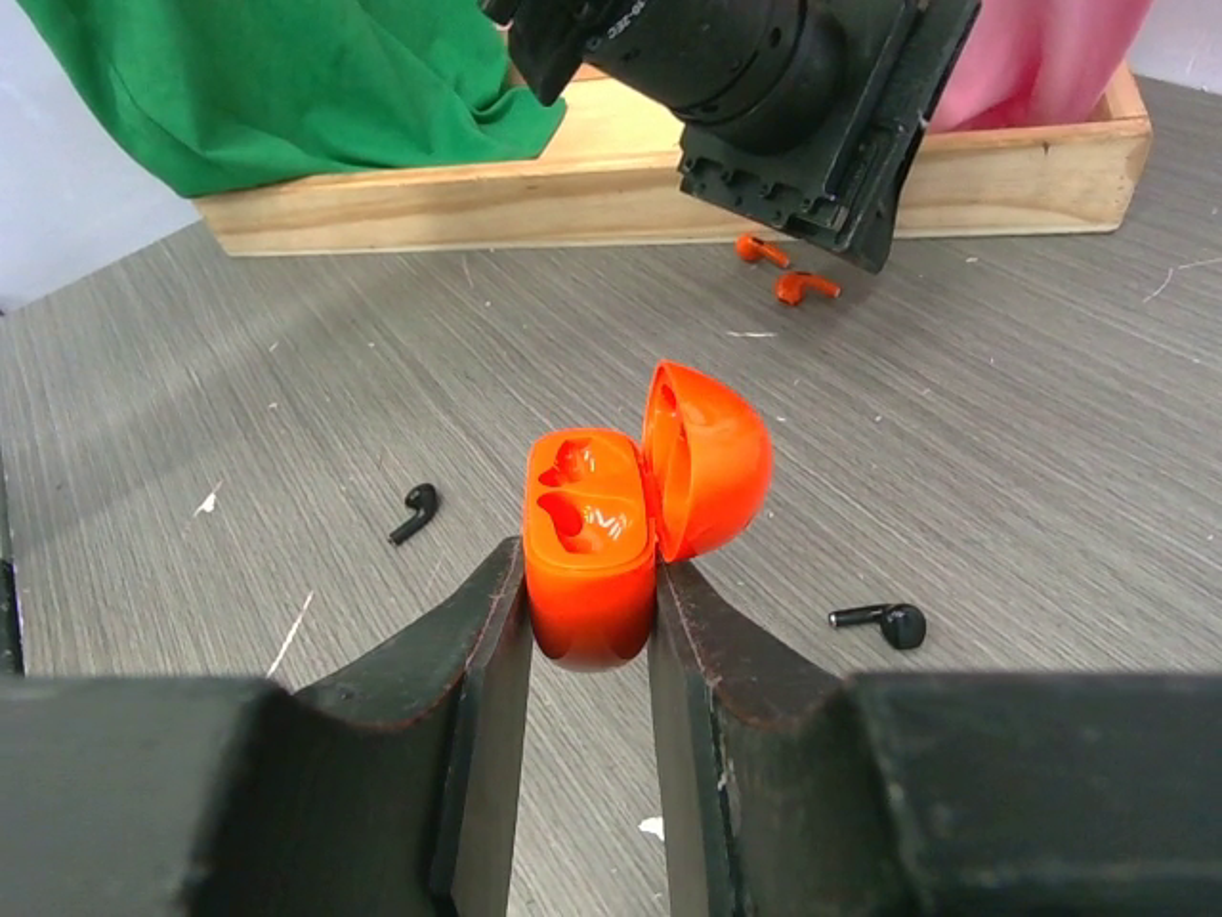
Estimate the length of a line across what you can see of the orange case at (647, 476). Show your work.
Physical size ≈ 4.8 cm
Opposite edges: (531, 614), (724, 386)
Size in pixels = √((724 - 531)² + (614 - 386)²) = 299 px
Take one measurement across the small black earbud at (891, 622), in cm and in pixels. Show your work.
Physical size ≈ 2.6 cm
Opposite edges: (851, 609), (924, 633)
Size in pixels = √((924 - 851)² + (633 - 609)²) = 77 px
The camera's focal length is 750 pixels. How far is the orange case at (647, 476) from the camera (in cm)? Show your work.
Distance from the camera = focal length · physical size / size in pixels = 750 · 4.8 / 299 = 12.0 cm
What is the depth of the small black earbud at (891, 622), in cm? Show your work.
Distance from the camera = focal length · physical size / size in pixels = 750 · 2.6 / 77 = 25.3 cm
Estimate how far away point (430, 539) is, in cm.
33.9
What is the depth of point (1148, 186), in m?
0.40
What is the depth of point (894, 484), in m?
0.31
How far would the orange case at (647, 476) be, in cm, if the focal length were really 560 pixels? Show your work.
Distance from the camera = focal length · physical size / size in pixels = 560 · 4.8 / 299 = 9.0 cm
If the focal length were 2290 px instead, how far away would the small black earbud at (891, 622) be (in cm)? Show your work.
Distance from the camera = focal length · physical size / size in pixels = 2290 · 2.6 / 77 = 77.3 cm
